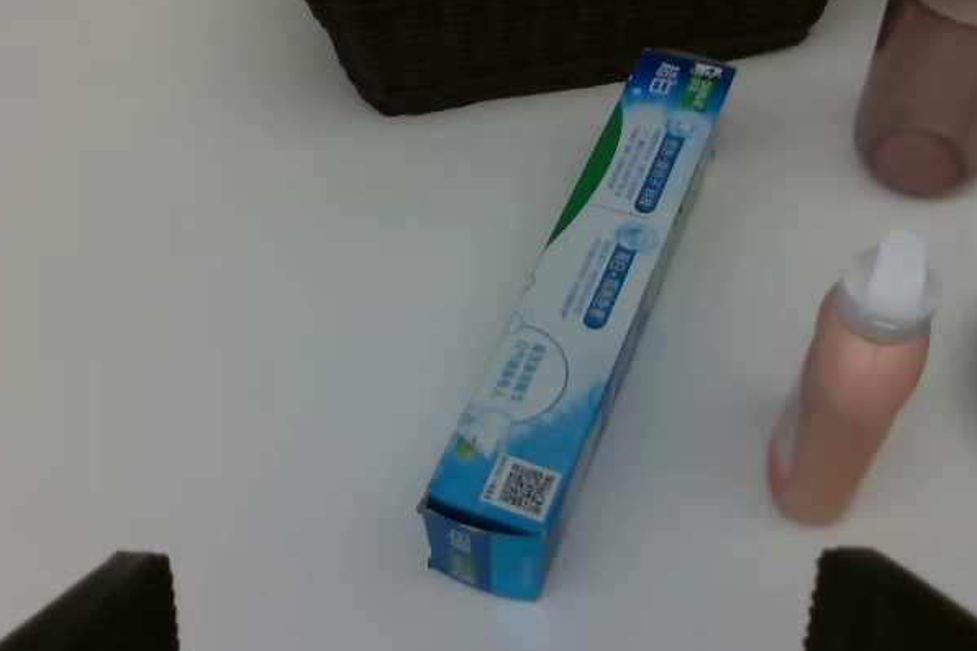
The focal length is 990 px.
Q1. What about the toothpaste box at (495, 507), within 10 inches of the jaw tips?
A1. Yes.

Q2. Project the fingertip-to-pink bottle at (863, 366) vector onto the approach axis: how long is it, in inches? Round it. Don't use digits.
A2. Six inches.

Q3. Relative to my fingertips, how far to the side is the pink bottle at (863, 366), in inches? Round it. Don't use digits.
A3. Right four inches.

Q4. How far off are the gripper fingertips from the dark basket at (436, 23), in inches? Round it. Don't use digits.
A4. Fourteen inches.

